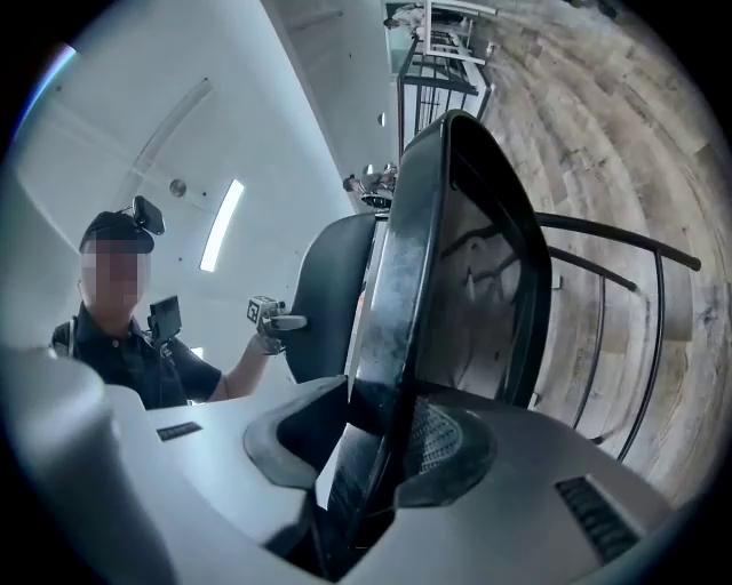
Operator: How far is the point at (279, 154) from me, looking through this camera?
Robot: 2.47 m
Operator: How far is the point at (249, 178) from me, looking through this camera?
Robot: 2.43 m
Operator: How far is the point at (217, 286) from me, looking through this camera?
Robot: 2.46 m
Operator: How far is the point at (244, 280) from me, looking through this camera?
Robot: 3.04 m
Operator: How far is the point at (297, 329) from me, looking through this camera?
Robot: 0.42 m
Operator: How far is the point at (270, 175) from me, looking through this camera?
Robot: 2.82 m
